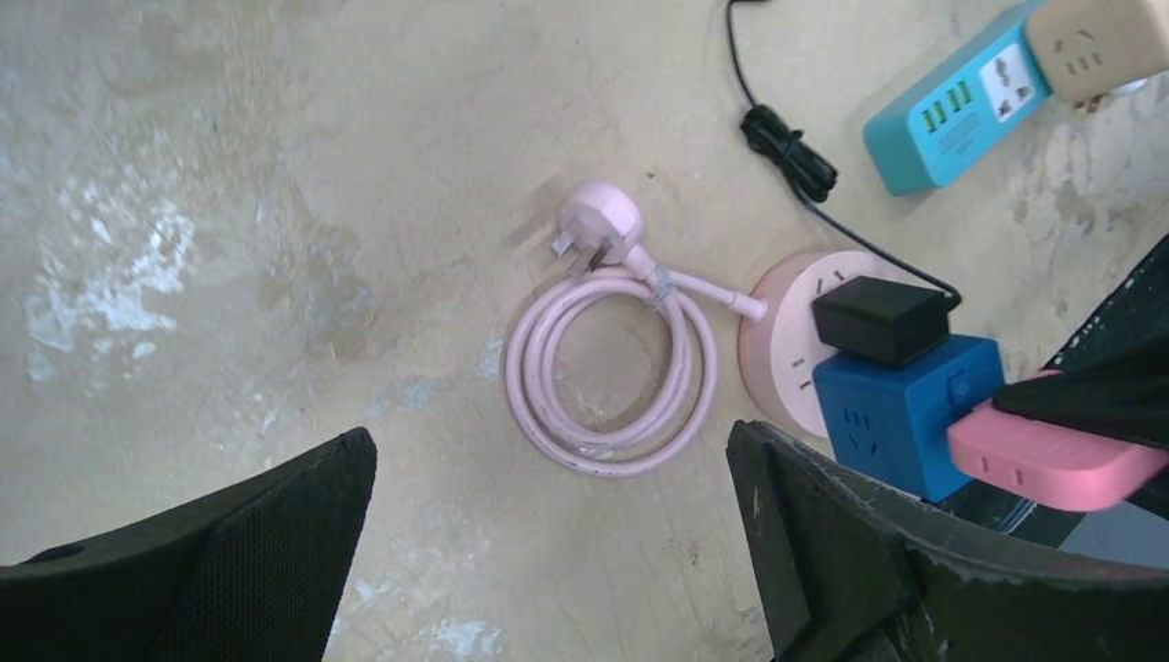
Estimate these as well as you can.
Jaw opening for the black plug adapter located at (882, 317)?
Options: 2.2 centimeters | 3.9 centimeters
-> 3.9 centimeters
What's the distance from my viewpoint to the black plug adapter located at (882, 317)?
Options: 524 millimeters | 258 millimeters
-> 258 millimeters
